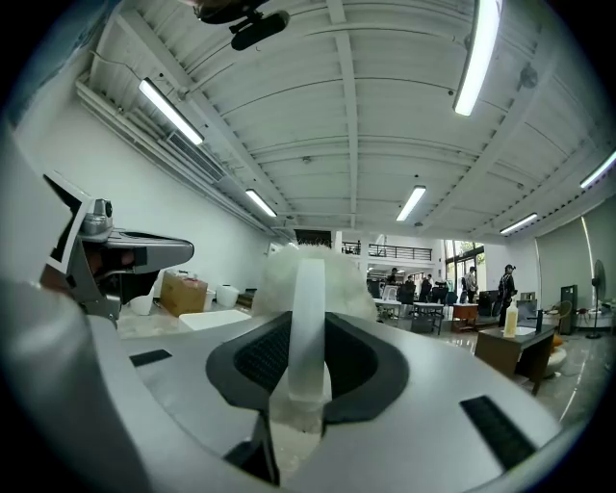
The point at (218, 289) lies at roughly 3.3 m from the camera.
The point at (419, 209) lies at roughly 2.8 m from the camera.
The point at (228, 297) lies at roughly 3.3 m from the camera.
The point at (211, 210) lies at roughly 3.2 m from the camera.
